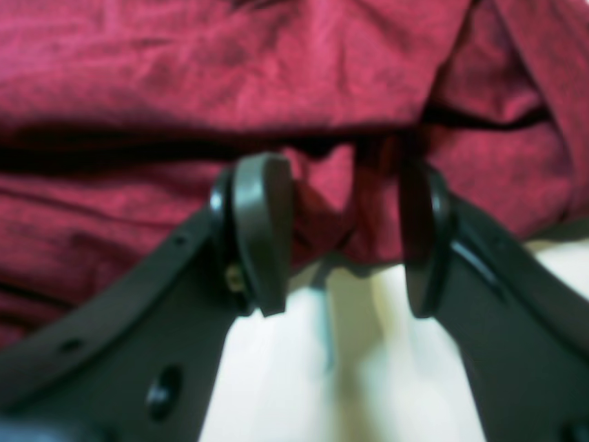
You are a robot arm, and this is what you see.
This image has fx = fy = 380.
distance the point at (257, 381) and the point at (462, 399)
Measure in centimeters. 7.0 centimetres
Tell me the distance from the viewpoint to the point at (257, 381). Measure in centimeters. 13.5 centimetres
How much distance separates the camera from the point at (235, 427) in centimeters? 13.2 centimetres
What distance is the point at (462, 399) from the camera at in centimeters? 12.1 centimetres
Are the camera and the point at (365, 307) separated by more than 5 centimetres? yes
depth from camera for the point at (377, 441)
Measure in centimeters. 12.2 centimetres
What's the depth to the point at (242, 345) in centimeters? 14.1 centimetres
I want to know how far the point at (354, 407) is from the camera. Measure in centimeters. 12.6 centimetres
